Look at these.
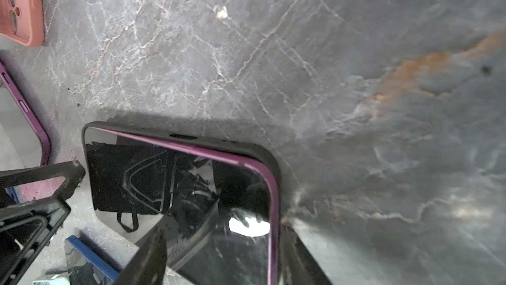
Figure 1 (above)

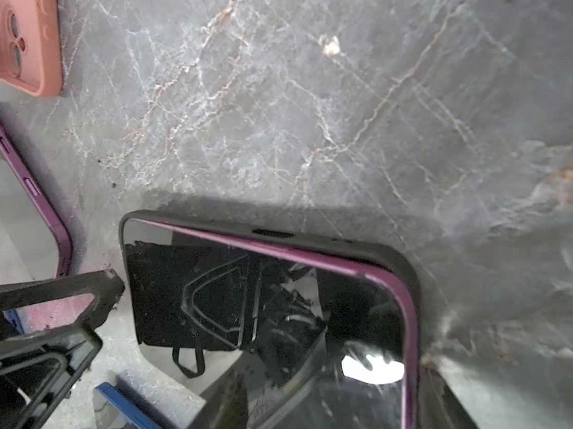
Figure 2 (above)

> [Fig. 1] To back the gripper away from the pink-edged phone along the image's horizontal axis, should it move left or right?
right
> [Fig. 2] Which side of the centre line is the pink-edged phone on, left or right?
left
